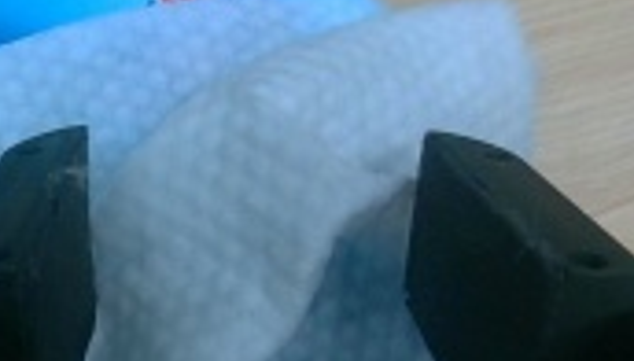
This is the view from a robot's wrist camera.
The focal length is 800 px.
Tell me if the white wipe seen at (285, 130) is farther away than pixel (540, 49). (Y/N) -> N
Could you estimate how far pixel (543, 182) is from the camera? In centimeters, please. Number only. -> 9.4
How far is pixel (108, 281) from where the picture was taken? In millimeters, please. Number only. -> 104
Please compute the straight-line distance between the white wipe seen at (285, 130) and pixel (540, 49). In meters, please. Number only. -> 0.122
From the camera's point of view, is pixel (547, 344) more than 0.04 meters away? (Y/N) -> Y
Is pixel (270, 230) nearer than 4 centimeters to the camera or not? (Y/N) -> N
